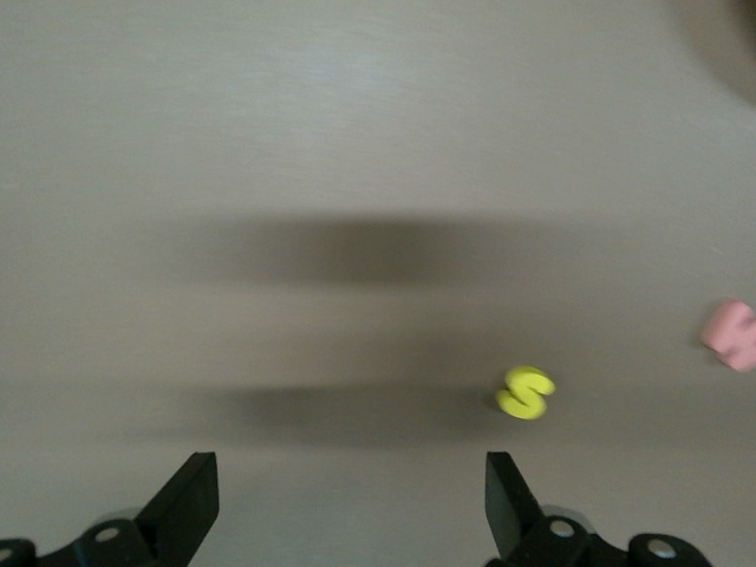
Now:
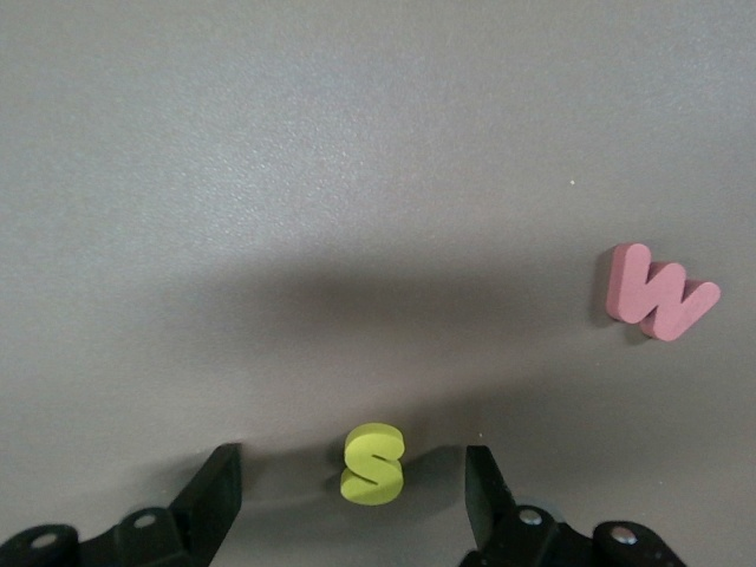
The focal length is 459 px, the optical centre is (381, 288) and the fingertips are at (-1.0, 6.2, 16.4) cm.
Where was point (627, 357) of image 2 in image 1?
[702, 372]
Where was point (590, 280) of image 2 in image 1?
[697, 315]
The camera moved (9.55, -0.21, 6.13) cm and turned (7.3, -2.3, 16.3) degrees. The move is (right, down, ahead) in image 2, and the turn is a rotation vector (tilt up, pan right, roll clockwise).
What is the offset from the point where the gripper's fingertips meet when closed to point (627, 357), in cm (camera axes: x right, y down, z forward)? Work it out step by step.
Match in image 1: (702, 372)
Lens distortion: small
With the camera's turn undone = (702, 372) rotated by (-7.3, 2.3, -16.3) degrees = (756, 334)
Parallax in x = 756 - 627 = 129 px
Pixels from centre = 756 - 381 = 375 px
Depth = (focal length * move right - pixels from centre * move ahead) / parallax = (459 * 9.55 - 375 * 6.13) / 129 = (4383.45 - 2298.75) / 129 = 2084.7 / 129 = 16.2 cm
Right of the camera = (x - centre x) * depth / focal length = (627 - 381) * 16.2 / 459 = 8.7 cm
Down from the camera = (y - centre y) * depth / focal length = (357 - 288) * 16.2 / 459 = 2.4 cm
Offset = (right, down, depth) - fingertips = (8.7, 2.4, 16.2) - (-1.0, 6.2, 16.4) = (9.7, -3.8, -0.2) cm
If I closed now, would that point be between the fingertips? no
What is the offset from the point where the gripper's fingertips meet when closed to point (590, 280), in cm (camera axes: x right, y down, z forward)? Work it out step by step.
Match in image 1: (697, 315)
Lens distortion: small
With the camera's turn undone = (697, 315) rotated by (-7.3, 2.3, -16.3) degrees = (729, 279)
Parallax in x = 729 - 590 = 139 px
Pixels from centre = 729 - 381 = 348 px
Depth = (focal length * move right - pixels from centre * move ahead) / parallax = (459 * 9.55 - 348 * 6.13) / 139 = (4383.45 - 2133.24) / 139 = 2250.21 / 139 = 16.2 cm
Right of the camera = (x - centre x) * depth / focal length = (590 - 381) * 16.2 / 459 = 7.4 cm
Down from the camera = (y - centre y) * depth / focal length = (280 - 288) * 16.2 / 459 = -0.3 cm
Offset = (right, down, depth) - fingertips = (7.4, -0.3, 16.2) - (-1.0, 6.2, 16.4) = (8.4, -6.5, -0.2) cm
If I closed now, would that point be between the fingertips? no
